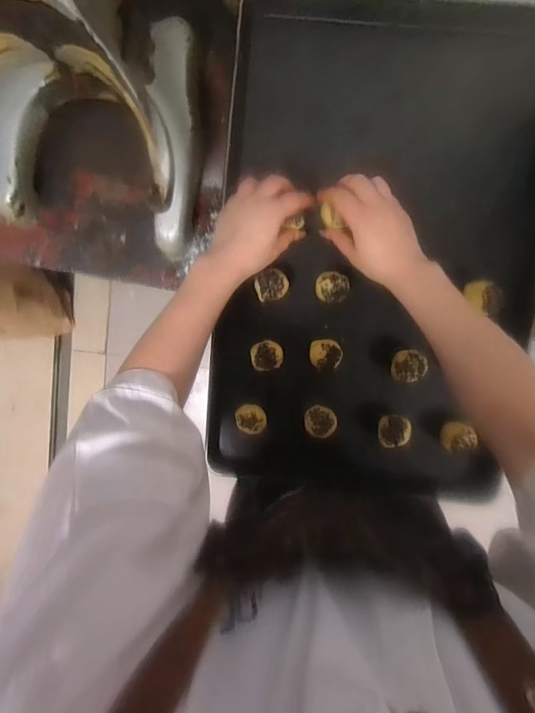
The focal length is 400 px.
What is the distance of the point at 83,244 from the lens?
2.806 feet

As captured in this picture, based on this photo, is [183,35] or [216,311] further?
[183,35]

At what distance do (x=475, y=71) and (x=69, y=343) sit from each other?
1331mm

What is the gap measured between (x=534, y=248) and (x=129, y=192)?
74.2 cm

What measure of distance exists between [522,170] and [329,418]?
1.228 ft

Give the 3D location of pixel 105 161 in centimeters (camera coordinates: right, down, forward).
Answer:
(-33.2, -40.0, 81.1)

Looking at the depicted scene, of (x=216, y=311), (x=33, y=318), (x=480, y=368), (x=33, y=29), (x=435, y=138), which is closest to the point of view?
(x=480, y=368)

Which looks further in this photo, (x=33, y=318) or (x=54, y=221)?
(x=33, y=318)

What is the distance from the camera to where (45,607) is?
0.743 ft

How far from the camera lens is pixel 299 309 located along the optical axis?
60.5 cm

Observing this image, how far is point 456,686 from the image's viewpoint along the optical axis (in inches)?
8.06

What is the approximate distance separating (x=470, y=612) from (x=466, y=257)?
0.42 m

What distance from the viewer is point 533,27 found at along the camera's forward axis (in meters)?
0.42

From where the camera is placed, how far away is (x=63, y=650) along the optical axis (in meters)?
0.20

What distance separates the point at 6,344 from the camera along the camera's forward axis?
1340 mm

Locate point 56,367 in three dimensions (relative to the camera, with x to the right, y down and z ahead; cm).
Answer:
(-73.4, 3.7, 137.7)

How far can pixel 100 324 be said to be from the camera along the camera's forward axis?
1.36 meters

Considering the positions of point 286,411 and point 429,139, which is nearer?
point 429,139

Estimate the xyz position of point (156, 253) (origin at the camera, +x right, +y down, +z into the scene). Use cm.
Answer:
(-24.6, -22.8, 87.6)

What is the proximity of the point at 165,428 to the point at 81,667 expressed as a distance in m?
0.17

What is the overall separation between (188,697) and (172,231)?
0.72m

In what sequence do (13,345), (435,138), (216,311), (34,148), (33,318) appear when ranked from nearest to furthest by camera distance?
(216,311) < (435,138) < (34,148) < (33,318) < (13,345)

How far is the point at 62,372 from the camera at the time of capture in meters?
1.38
